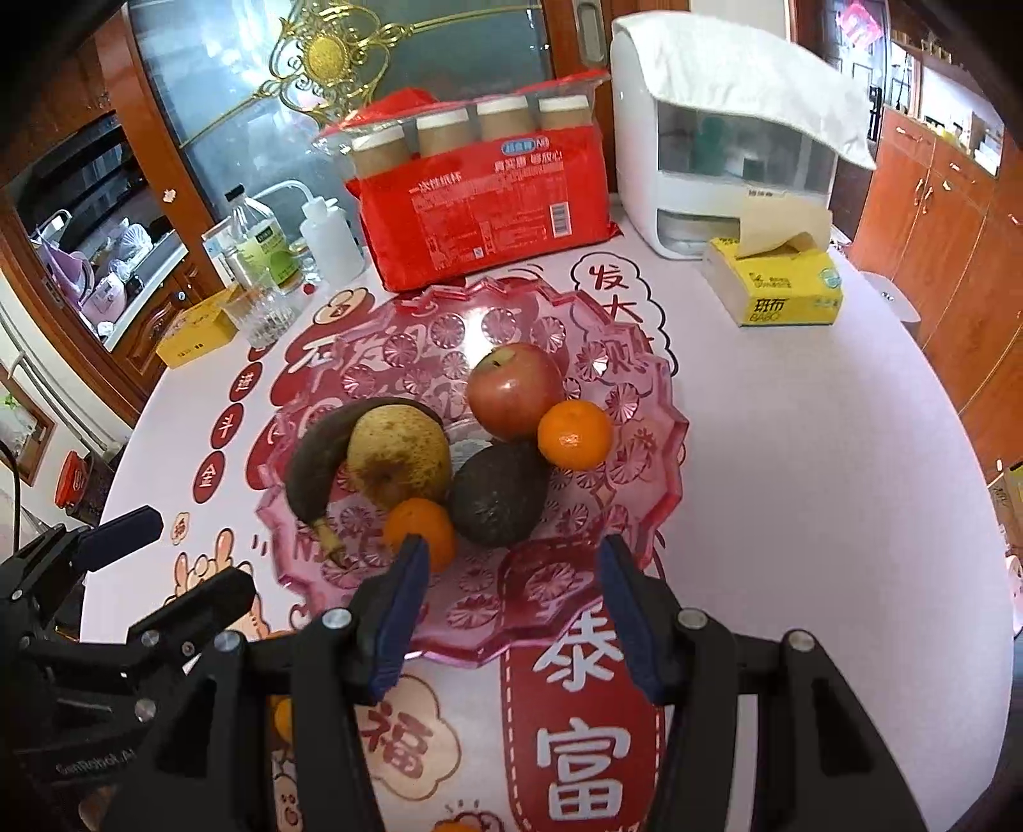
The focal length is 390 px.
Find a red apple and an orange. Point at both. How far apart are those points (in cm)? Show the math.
Red apple: at (516, 383), depth ≈ 24.3 cm
Orange: at (577, 431), depth ≈ 22.3 cm
Offset in the image plane ≈ 4.6 cm
Depth offset = 24.3 - 22.3 = 2.0 cm
Straight-line distance = √(offset in the image plane² + depth offset²) = √(4.6² + 2.0²) = 5.0 cm
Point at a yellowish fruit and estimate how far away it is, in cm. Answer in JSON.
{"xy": [399, 457], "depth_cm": 22.2}
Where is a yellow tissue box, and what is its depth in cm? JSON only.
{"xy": [779, 287], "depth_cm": 28.2}
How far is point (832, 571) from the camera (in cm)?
19.6
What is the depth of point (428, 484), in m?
0.232
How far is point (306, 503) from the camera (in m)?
0.220
